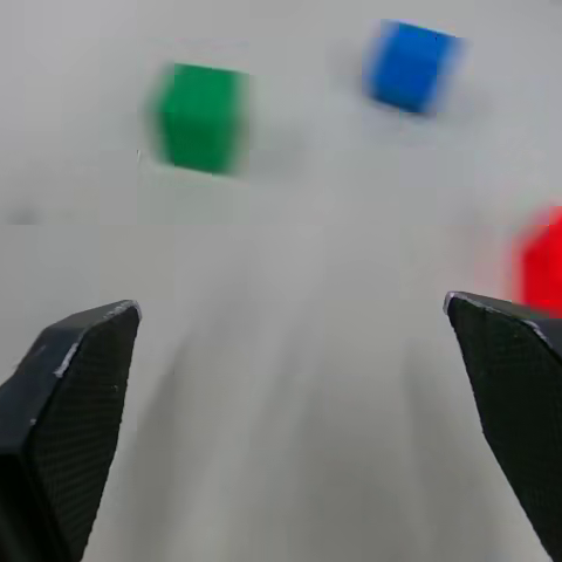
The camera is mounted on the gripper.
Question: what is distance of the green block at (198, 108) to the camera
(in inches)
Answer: 6.7 inches

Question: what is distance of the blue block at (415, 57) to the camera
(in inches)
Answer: 7.6 inches

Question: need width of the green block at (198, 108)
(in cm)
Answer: 3.3 centimetres

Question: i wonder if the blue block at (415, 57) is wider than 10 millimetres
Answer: Yes

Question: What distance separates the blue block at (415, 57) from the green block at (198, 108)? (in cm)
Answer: 9.8 centimetres

